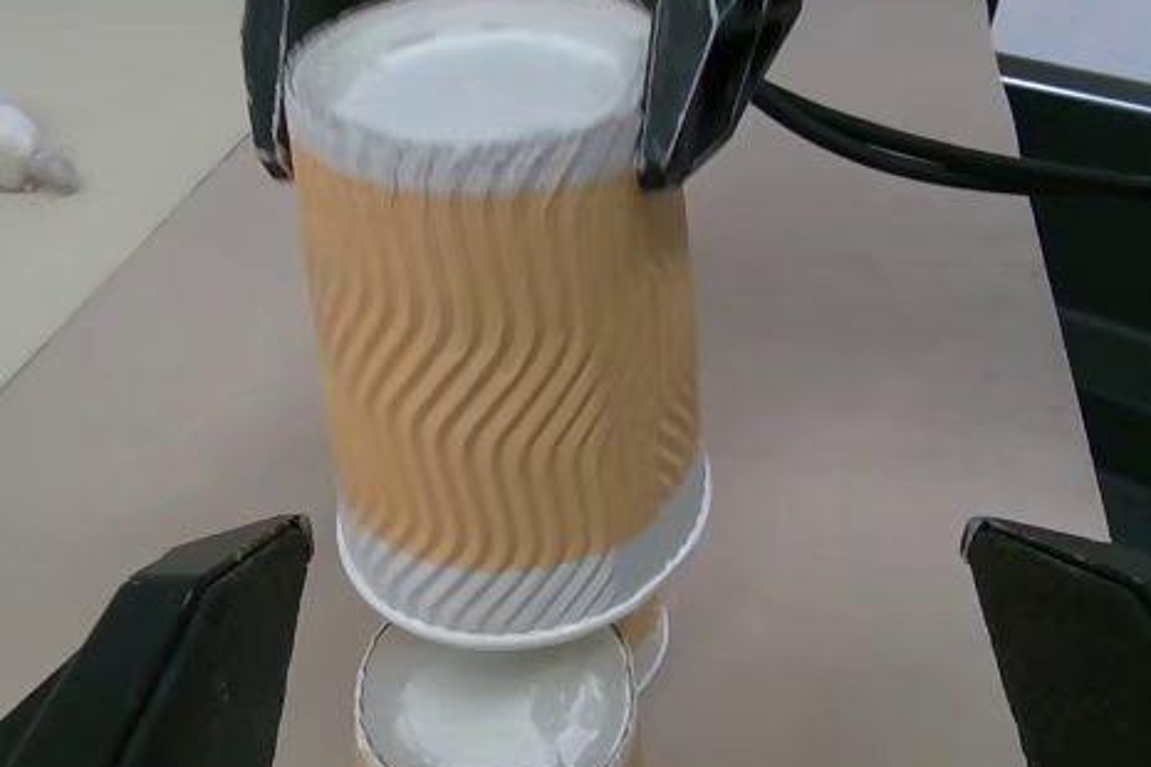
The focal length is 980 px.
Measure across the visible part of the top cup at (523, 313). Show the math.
Physical span: about 5.2 cm
Edge pixels: (319, 339), (692, 293)
Span in the image = sqrt((692 - 319)^2 + (339 - 293)^2) = 376 px
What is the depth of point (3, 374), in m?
0.371
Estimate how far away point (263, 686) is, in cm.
8.7
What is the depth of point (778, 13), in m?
0.121
